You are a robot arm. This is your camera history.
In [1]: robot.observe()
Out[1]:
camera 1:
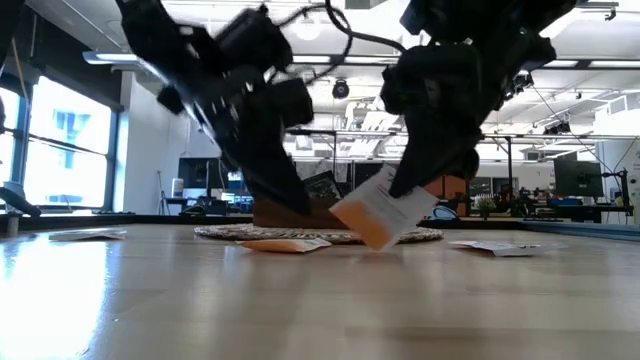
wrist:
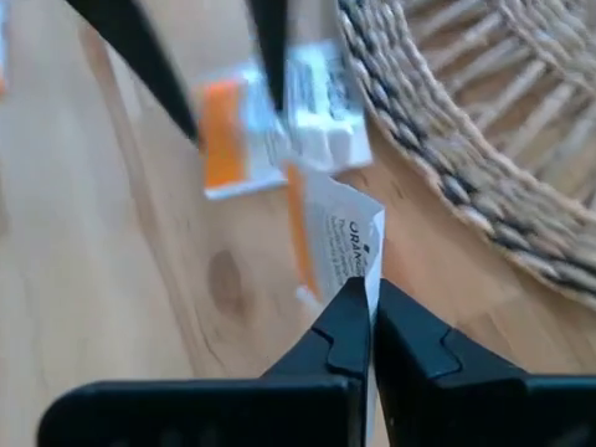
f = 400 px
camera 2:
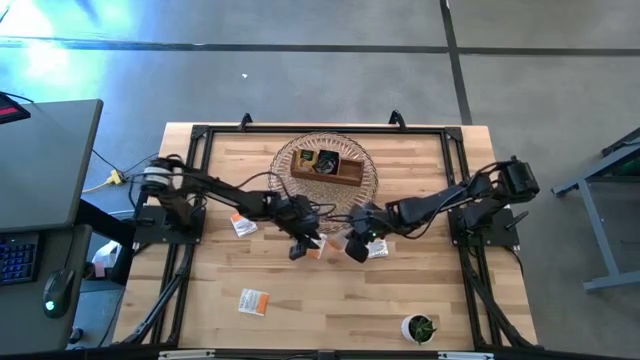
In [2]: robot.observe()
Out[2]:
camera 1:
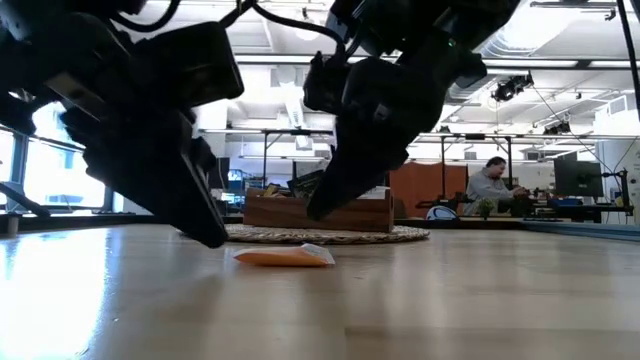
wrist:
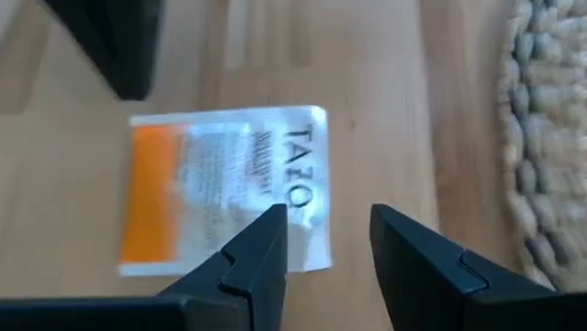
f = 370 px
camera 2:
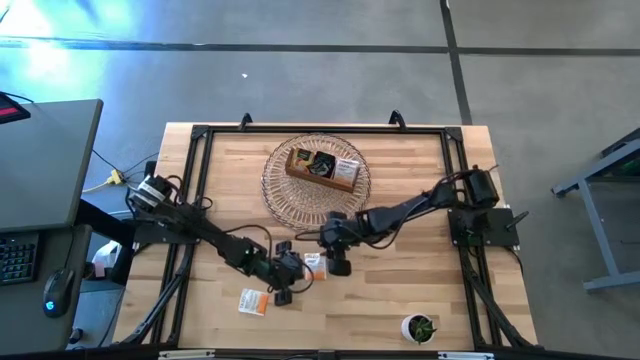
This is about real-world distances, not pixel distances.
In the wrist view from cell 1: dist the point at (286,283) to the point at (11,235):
0.175 m
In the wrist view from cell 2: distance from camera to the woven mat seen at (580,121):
0.132 m
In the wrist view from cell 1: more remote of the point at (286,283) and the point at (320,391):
The point at (286,283)
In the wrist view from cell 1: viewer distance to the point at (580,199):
0.132 m
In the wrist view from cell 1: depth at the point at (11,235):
0.246 m
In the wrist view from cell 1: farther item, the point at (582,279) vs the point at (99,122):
The point at (99,122)
